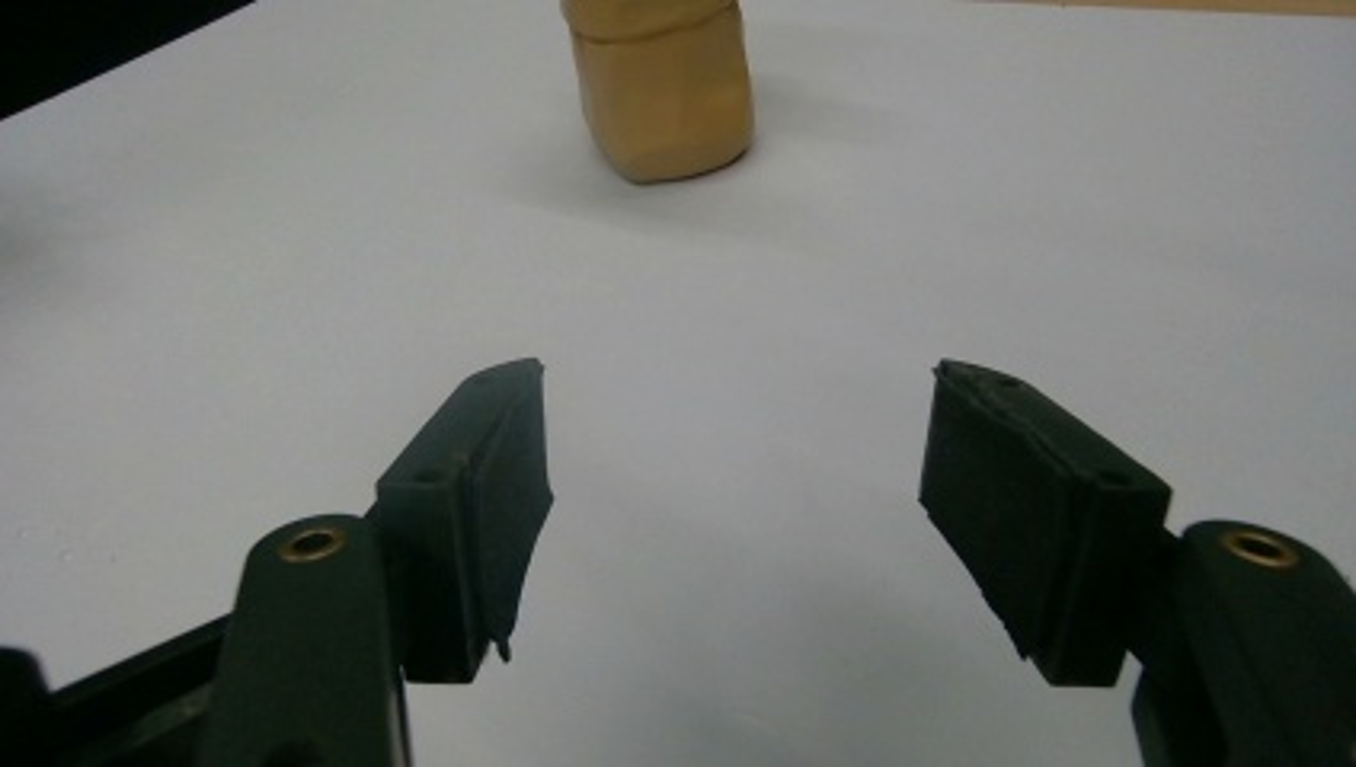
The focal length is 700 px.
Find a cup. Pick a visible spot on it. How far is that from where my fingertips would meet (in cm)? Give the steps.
Where the fingertips would meet: at (731, 423), depth: about 11.2 cm
Cup: at (660, 87), depth: about 26.1 cm
Ahead = object depth - fingertip depth = 26.1 - 11.2 = 14.9 cm
Right of the fingertips: about -1.5 cm
Down from the fingertips: about -11.8 cm
Total distance = sqrt(ahead^2 + right^2 + down^2) = sqrt(14.9^2 + (-1.5)^2 + (-11.8)^2) = 19.1 cm
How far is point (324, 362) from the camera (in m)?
0.24
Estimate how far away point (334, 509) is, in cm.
19.9
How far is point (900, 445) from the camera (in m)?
0.19
